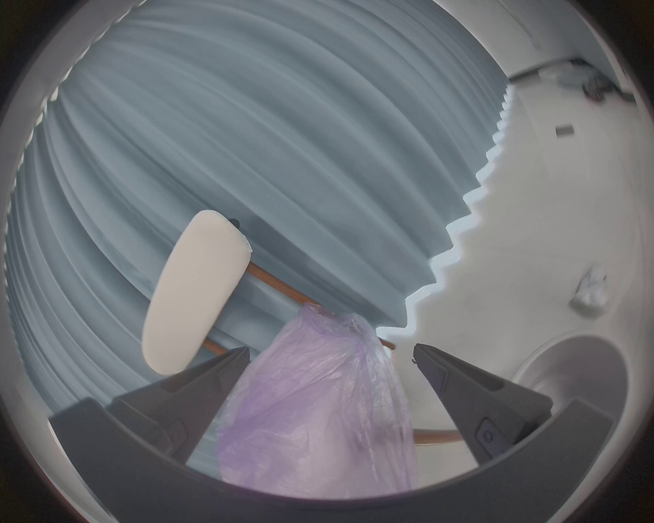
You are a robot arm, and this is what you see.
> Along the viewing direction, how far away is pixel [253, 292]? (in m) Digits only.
0.559
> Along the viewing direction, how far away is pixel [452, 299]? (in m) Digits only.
0.557
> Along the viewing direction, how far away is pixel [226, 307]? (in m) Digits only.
0.514
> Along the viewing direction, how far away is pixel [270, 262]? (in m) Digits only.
0.542
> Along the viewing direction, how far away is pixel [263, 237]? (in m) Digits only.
0.493
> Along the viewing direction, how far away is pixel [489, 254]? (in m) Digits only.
0.509
